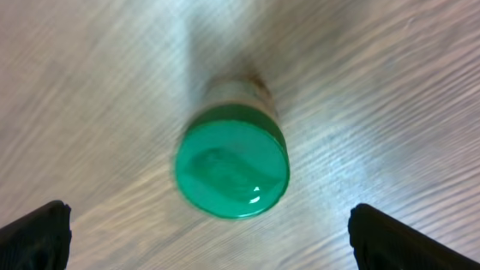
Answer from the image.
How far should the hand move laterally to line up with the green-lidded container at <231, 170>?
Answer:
Right 0.8 cm
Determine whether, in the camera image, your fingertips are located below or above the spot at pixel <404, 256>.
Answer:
Above
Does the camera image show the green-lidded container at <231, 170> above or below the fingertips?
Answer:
Above
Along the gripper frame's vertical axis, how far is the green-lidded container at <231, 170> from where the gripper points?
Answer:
Down 2.3 cm
